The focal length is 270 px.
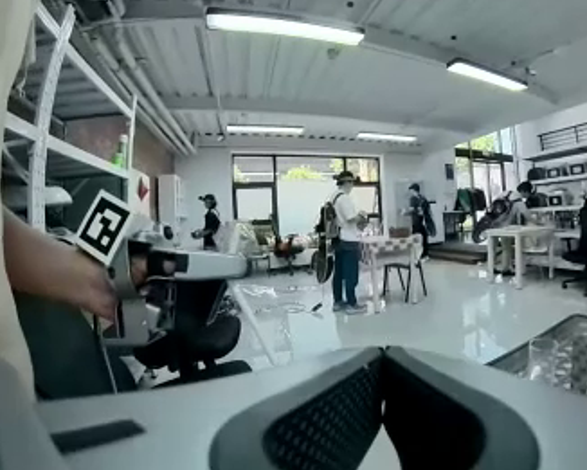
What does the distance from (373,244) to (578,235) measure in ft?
8.796

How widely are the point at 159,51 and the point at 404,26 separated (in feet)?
8.539

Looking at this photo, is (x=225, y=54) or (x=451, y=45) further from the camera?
(x=225, y=54)

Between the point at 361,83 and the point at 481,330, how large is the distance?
11.080ft

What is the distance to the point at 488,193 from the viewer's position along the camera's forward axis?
4235 millimetres

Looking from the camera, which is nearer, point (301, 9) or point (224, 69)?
point (301, 9)

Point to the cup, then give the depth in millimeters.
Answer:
(546,361), 350 millimeters

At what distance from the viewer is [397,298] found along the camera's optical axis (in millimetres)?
3217

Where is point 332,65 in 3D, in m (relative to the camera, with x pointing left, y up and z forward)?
(-0.356, 2.045, 2.965)

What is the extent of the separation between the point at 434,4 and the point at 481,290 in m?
3.260

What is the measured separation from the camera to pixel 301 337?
2.609 metres

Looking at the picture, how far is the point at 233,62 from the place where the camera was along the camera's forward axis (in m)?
2.974

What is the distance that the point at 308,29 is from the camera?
1830mm

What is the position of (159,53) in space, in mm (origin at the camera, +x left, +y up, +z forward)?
(1613, 1919, 2726)

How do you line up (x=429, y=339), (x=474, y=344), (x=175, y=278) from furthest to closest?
1. (x=429, y=339)
2. (x=474, y=344)
3. (x=175, y=278)

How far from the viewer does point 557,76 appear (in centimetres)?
213.0

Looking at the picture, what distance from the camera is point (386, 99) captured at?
3.775 metres

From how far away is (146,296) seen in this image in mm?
310
